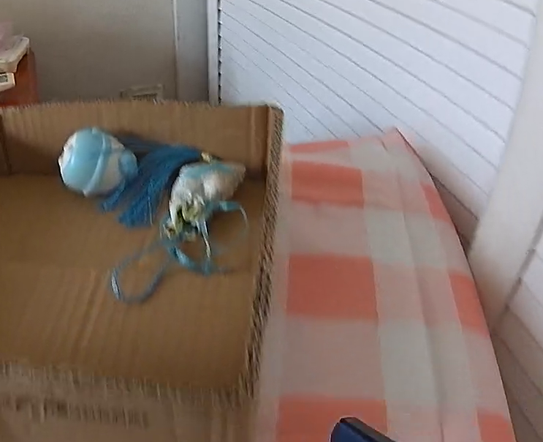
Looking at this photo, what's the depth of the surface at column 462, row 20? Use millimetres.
382
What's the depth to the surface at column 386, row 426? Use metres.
0.255
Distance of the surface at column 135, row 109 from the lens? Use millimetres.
371
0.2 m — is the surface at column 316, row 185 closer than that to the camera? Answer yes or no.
No
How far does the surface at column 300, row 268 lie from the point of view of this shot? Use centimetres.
34.5
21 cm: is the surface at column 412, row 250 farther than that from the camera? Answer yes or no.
Yes
